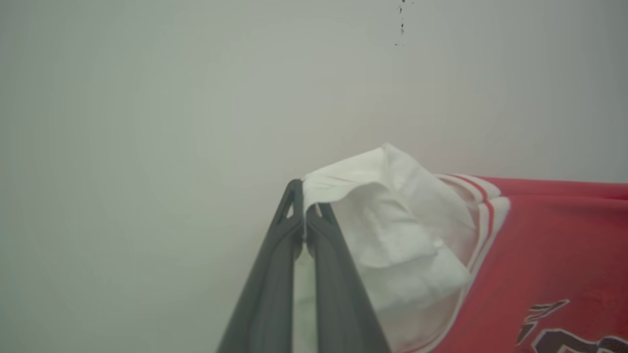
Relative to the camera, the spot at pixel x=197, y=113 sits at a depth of 0.278 m.
